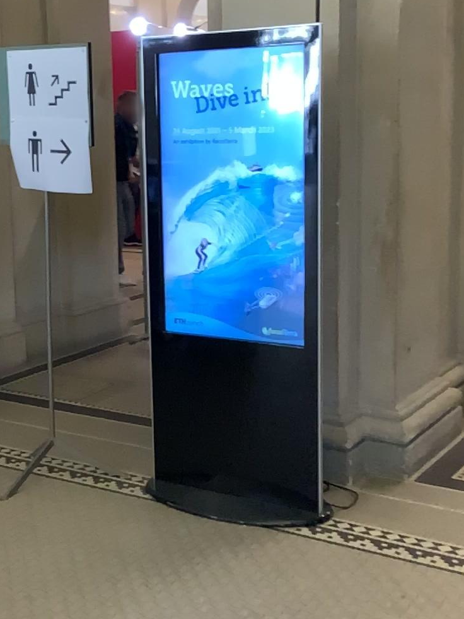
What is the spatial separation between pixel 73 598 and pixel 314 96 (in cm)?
190

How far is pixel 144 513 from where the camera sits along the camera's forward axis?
3922mm

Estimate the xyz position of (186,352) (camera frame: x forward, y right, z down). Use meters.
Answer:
(4.07, -0.18, 0.17)

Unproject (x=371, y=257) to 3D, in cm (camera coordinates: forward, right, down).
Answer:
(417, 57, -21)

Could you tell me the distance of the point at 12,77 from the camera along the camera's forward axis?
13.1ft

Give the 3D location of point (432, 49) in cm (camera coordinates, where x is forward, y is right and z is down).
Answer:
(445, 88, -114)

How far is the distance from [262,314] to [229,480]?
0.70m

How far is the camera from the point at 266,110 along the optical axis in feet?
12.1

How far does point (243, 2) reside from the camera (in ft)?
13.7

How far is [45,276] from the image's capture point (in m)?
4.18

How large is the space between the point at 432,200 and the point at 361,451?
1214 mm

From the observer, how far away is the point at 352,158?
4061 millimetres

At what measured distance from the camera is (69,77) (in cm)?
400

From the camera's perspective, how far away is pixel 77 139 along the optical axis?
4.07 metres

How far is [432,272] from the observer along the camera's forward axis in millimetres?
4766
